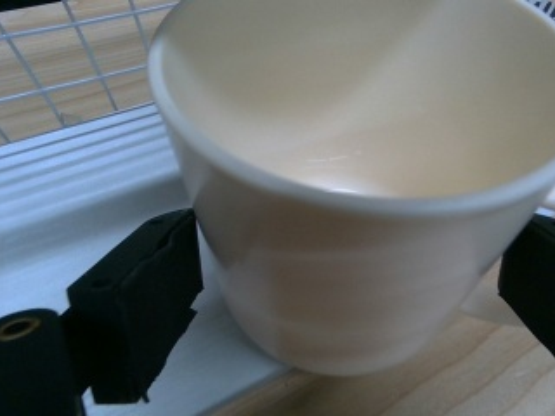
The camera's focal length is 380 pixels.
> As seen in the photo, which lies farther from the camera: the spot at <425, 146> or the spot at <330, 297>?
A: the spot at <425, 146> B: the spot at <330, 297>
A
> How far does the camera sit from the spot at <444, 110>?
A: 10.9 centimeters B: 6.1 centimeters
A
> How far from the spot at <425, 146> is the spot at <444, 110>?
1.7 centimeters.
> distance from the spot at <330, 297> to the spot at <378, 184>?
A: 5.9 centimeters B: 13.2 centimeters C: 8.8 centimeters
C
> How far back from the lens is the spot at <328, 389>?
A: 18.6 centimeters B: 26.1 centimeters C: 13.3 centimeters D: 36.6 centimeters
C
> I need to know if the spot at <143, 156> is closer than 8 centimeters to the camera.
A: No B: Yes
A
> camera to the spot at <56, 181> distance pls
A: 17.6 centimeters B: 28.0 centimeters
A
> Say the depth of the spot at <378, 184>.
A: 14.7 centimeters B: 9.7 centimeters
A
